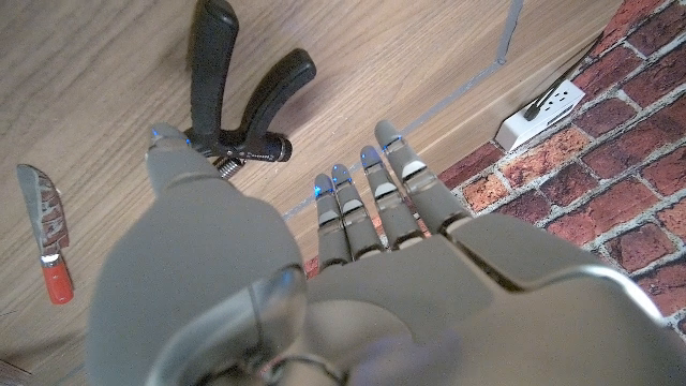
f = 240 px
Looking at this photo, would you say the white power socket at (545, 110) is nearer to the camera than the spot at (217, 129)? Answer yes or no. no
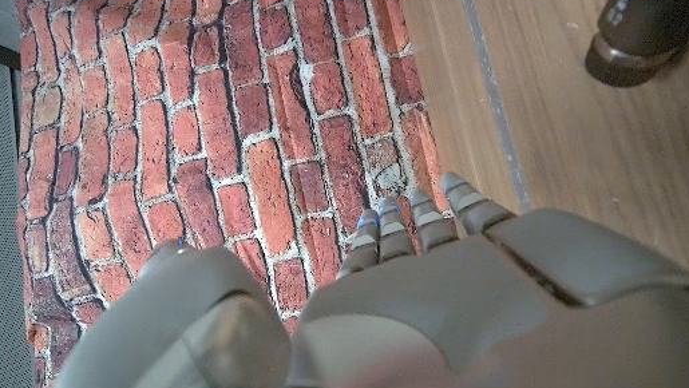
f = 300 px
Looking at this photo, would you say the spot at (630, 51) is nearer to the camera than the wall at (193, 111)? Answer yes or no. yes
